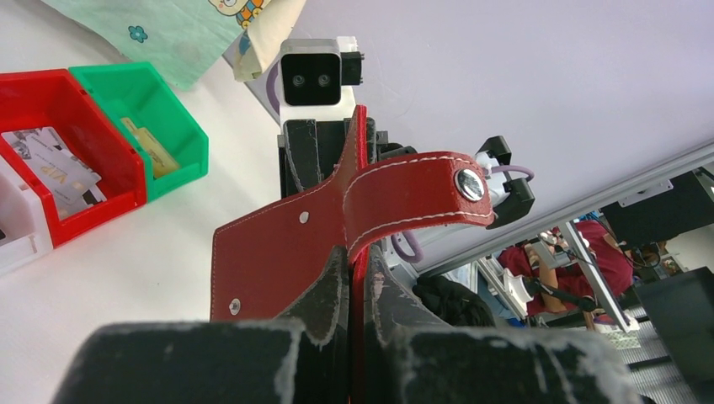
Work out how far the white bin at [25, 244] is from the camera's viewpoint. Answer in mm.

355

Figure out whether the white bin lies left or right of the hand.

left

